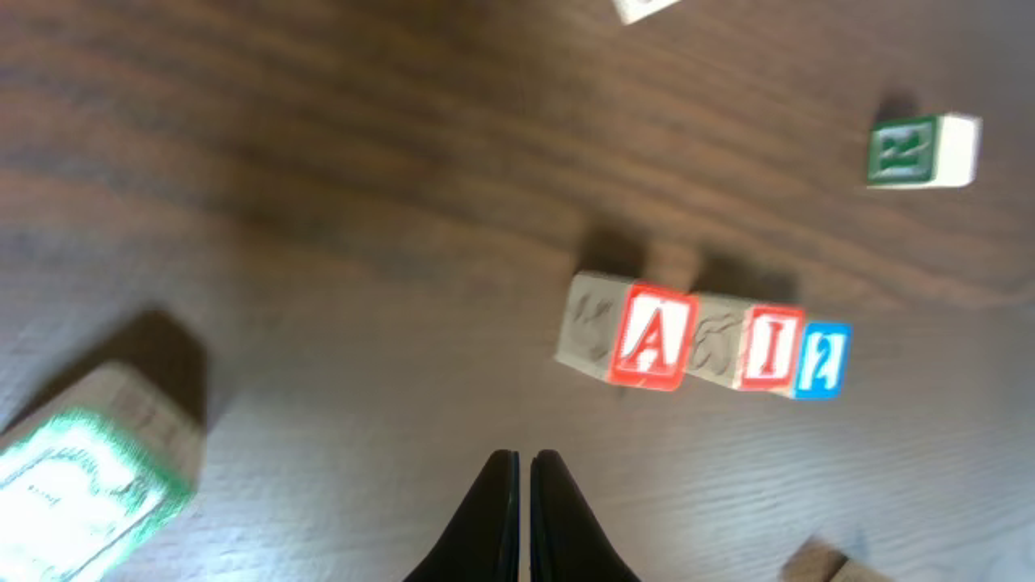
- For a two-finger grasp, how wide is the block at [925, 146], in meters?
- My estimate is 0.030 meters.
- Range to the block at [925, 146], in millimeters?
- Somewhere near 226 millimeters.
